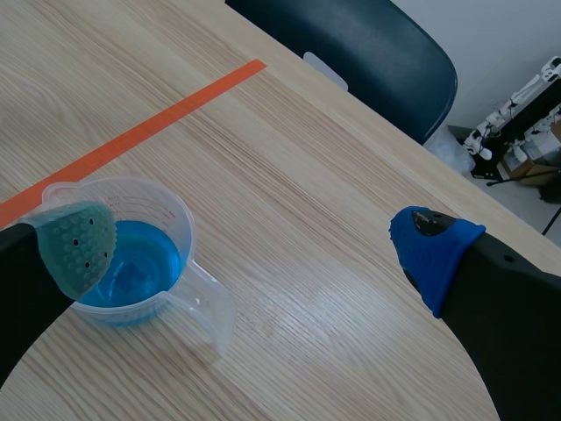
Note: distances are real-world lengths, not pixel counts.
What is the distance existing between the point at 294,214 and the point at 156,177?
14.2 centimetres

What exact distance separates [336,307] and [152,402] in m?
0.169

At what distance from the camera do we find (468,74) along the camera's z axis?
1.347 m

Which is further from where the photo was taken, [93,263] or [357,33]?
[357,33]

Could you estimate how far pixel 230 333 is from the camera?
0.281 meters

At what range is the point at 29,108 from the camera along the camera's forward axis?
0.330 m

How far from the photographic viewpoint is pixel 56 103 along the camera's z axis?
1.122 ft

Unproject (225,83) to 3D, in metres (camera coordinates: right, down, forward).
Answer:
(-0.075, -0.156, 0.428)

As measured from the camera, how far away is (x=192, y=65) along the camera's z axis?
42.7 centimetres

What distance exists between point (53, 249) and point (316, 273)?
0.873ft

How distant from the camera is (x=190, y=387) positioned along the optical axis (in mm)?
254

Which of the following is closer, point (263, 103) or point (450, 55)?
point (263, 103)

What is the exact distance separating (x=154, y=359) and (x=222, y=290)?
0.095 metres

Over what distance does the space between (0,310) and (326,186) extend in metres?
0.338

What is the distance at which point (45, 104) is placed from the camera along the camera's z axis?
33.7 centimetres

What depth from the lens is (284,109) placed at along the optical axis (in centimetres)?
43.6

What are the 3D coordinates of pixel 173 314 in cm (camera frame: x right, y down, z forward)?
(-9.1, 8.5, 27.6)

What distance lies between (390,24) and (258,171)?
336mm

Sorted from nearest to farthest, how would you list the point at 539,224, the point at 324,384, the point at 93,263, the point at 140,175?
the point at 93,263
the point at 324,384
the point at 140,175
the point at 539,224

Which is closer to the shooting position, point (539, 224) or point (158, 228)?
point (158, 228)

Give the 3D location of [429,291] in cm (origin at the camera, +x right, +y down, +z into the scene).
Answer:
(4.1, 2.4, 9.8)

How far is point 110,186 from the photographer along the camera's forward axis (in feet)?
0.739

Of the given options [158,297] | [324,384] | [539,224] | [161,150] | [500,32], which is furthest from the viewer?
[539,224]
